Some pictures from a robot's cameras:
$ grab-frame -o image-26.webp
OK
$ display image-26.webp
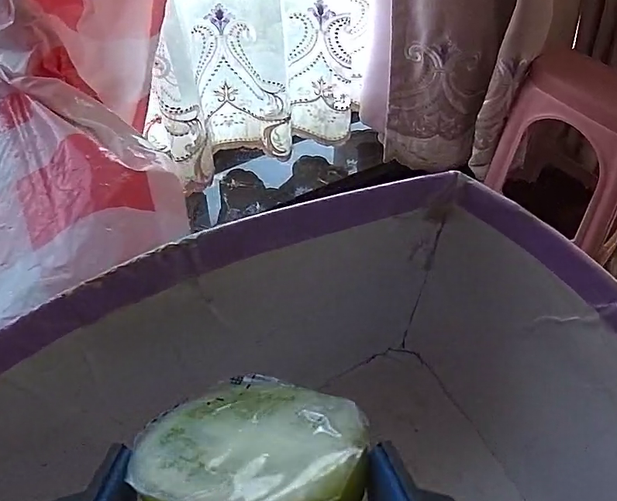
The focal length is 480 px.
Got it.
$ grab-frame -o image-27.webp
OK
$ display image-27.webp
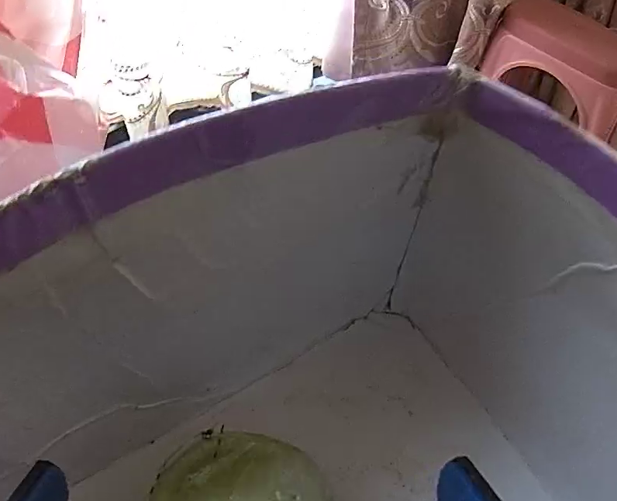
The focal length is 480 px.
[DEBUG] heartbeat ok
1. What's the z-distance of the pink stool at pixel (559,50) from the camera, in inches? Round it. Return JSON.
{"answer_in": 29}
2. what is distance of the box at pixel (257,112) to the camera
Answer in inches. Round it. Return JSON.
{"answer_in": 4}
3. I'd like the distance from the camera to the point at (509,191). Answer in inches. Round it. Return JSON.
{"answer_in": 5}
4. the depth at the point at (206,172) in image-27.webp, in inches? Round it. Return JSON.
{"answer_in": 4}
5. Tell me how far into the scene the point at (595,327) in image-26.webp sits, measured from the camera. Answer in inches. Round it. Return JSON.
{"answer_in": 6}
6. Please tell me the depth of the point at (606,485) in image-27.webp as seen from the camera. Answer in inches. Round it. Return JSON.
{"answer_in": 5}
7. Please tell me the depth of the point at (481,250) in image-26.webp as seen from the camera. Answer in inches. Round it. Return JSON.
{"answer_in": 7}
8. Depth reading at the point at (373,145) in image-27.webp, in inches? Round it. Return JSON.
{"answer_in": 5}
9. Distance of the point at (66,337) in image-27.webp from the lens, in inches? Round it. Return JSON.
{"answer_in": 4}
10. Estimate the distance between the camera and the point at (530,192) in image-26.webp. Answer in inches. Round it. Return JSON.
{"answer_in": 47}
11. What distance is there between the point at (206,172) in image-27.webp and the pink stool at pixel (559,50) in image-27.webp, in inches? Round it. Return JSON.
{"answer_in": 34}
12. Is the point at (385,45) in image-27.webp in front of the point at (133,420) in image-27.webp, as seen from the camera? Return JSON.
{"answer": false}
